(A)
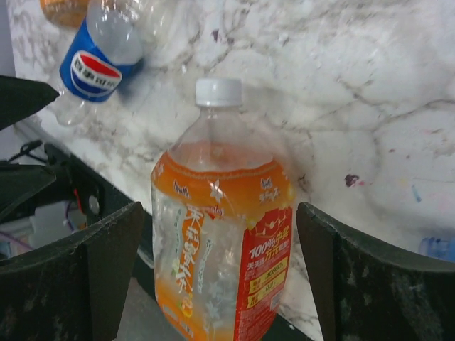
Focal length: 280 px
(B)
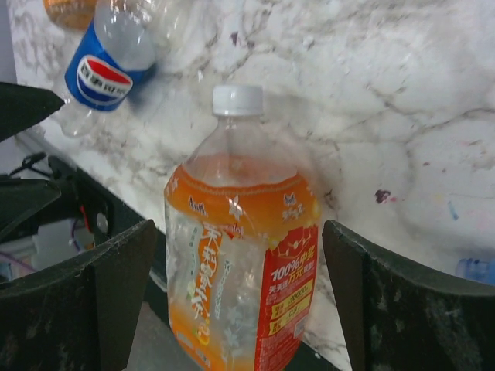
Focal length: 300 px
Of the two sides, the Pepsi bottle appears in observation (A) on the left.
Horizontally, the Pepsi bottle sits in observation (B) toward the left.
